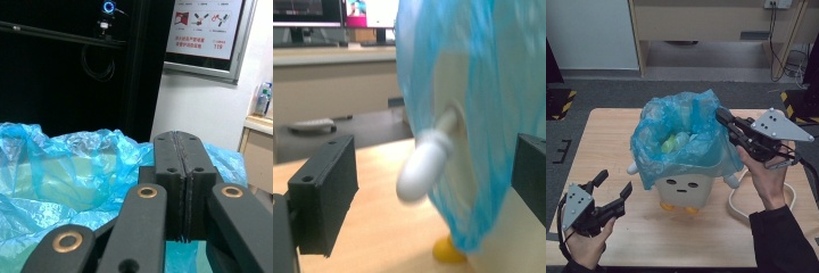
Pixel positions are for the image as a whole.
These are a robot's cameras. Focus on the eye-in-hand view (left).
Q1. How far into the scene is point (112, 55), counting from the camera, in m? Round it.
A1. In camera coordinates, point (112, 55) has a depth of 1.62 meters.

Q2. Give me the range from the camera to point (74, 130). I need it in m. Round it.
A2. The camera is separated from point (74, 130) by 1.63 meters.

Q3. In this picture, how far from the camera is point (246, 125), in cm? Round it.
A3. The estimated depth of point (246, 125) from the camera is 144 centimeters.

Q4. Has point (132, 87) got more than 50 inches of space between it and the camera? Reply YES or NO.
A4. YES.

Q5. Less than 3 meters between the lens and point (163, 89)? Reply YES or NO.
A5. YES.

